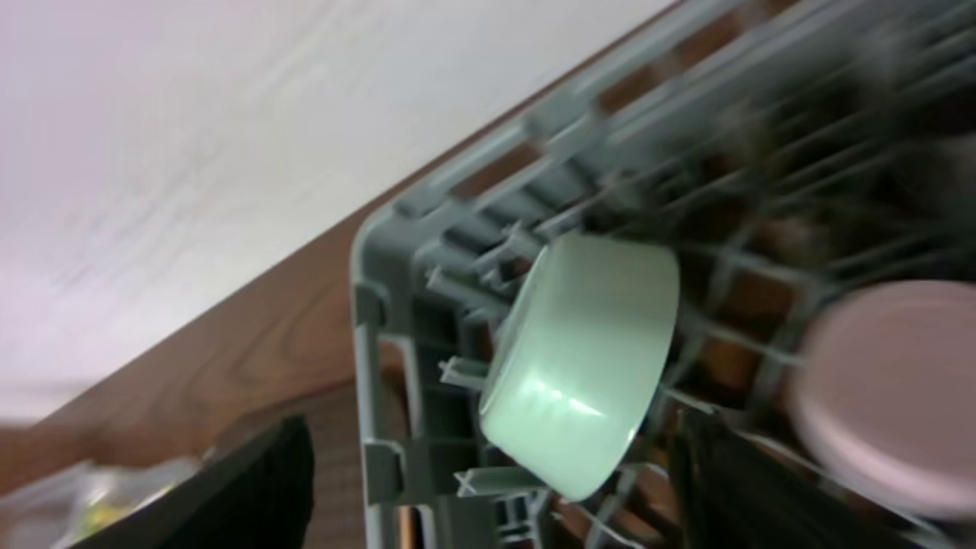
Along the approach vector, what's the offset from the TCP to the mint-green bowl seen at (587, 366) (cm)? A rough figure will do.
Approximately 9 cm
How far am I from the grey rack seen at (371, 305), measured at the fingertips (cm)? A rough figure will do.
Approximately 22 cm
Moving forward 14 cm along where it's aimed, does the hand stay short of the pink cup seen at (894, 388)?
No
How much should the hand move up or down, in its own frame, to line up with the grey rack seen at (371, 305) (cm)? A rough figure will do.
Down 7 cm
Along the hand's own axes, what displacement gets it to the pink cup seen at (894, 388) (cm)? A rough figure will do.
Right 13 cm, down 3 cm, forward 6 cm
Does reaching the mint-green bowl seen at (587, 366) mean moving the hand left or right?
Right
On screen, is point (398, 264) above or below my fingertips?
Above
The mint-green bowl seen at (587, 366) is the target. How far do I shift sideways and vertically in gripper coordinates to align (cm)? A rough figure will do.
Right 4 cm, down 4 cm
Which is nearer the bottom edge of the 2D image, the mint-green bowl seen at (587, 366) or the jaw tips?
The jaw tips
